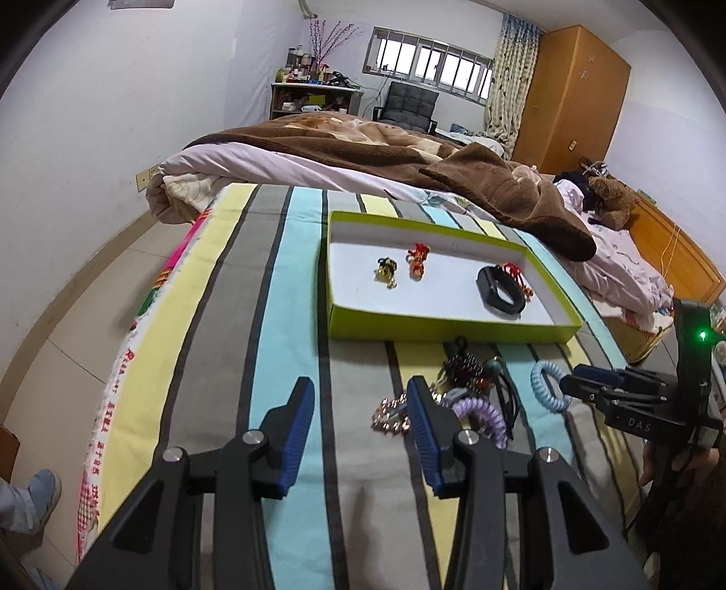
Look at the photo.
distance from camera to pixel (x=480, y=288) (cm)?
28.7 cm
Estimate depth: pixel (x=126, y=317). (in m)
0.734 m
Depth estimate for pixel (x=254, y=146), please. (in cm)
57.0 cm
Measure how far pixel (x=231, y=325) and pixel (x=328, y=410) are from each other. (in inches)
3.8 in
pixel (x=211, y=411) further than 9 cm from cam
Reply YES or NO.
YES
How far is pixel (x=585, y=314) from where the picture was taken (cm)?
31.4 cm
